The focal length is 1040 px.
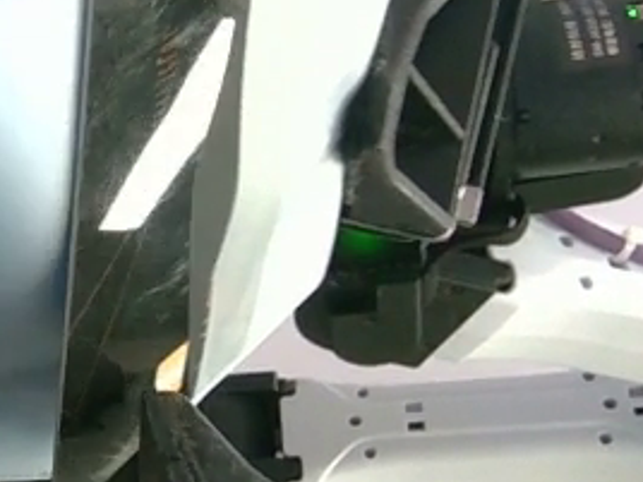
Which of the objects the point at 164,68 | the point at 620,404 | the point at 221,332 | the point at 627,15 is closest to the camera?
the point at 164,68

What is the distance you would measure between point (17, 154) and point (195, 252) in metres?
0.041

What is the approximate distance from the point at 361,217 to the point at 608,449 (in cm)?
32.2

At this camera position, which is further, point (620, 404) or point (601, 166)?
point (620, 404)

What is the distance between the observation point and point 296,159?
0.166 meters

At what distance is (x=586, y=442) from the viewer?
527 millimetres

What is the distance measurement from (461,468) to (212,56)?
428mm

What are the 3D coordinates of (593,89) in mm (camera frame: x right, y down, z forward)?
(78, -45, 339)

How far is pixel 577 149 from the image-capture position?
1.135 feet

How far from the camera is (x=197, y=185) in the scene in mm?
141

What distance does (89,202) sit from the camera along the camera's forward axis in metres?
0.126

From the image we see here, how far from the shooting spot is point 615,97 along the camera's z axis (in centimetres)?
34.0

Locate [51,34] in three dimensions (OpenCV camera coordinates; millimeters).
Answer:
(-29, -22, 107)

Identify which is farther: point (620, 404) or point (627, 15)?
point (620, 404)

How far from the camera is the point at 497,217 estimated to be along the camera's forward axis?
0.377 metres

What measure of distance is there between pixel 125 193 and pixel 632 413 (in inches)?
17.51

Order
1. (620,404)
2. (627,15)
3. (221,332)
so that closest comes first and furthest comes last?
(221,332) → (627,15) → (620,404)

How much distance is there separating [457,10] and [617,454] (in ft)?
1.073

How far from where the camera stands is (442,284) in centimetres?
38.8

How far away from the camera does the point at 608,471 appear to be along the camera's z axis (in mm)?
532

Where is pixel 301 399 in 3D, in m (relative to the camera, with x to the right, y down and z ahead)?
(-0.013, 0.082, 0.545)

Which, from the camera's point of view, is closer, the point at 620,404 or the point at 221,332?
the point at 221,332
